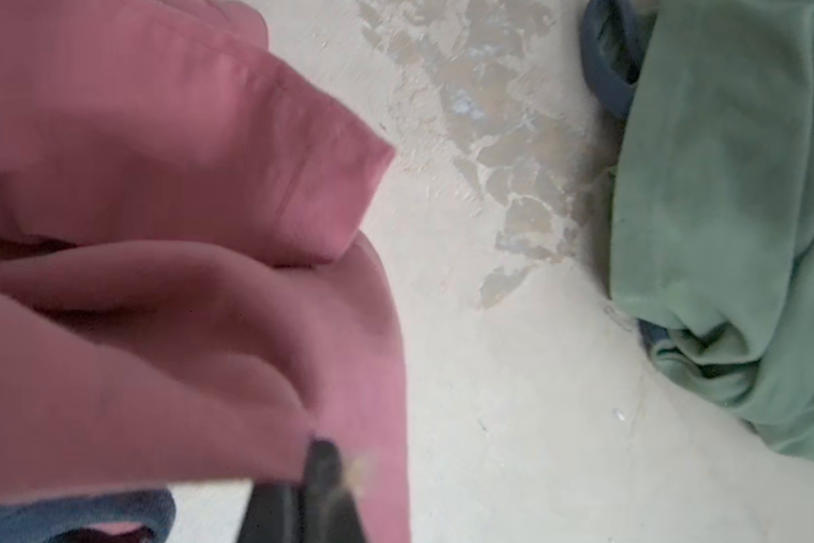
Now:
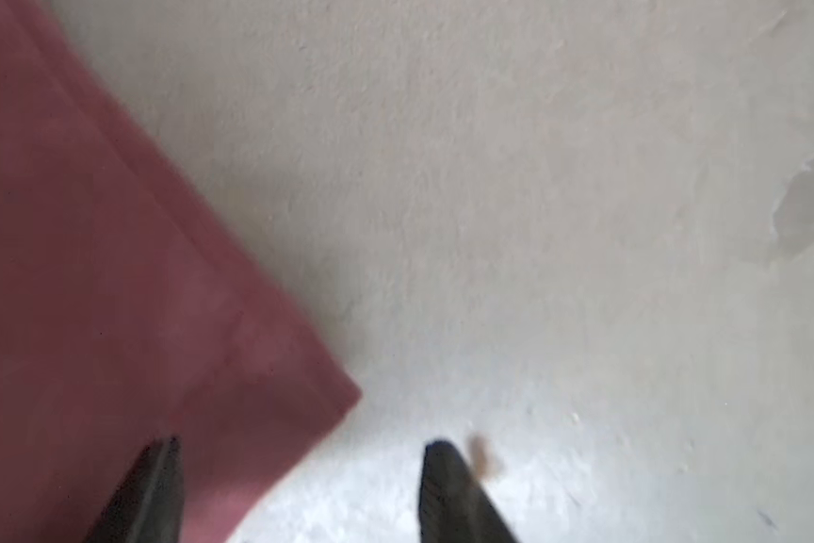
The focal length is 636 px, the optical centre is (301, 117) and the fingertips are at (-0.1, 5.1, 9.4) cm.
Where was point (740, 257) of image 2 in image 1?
[467, 305]
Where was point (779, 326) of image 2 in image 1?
[483, 338]
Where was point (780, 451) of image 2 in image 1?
[487, 395]
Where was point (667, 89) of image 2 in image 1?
[437, 232]
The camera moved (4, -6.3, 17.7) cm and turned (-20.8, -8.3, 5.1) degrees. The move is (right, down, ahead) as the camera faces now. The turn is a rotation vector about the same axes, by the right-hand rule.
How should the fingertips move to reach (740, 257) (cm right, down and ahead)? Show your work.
In image 1: (467, 305)
Lens distortion: small, but non-square pixels can throw off triangulation
Depth ~ 12.8 cm
Right of the camera = (x - centre x) * depth / focal length = (740 - 301) * 12.8 / 636 = 8.8 cm
Down from the camera = (y - centre y) * depth / focal length = (257 - 117) * 12.8 / 636 = 2.8 cm
From the fingertips = (right, down, depth) - fingertips = (8.8, 2.8, 12.8) - (-0.1, 5.1, 9.4) = (8.9, -2.3, 3.4) cm
Would closing now pinch that exact spot? no
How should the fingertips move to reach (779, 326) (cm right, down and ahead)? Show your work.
In image 1: (483, 338)
Lens distortion: small, but non-square pixels can throw off triangulation
Depth ~ 12.9 cm
Right of the camera ~ 9.8 cm
Down from the camera ~ 4.0 cm
From the fingertips = (right, down, depth) - fingertips = (9.8, 4.0, 12.9) - (-0.1, 5.1, 9.4) = (9.9, -1.1, 3.5) cm
Would closing now pinch that exact spot? no
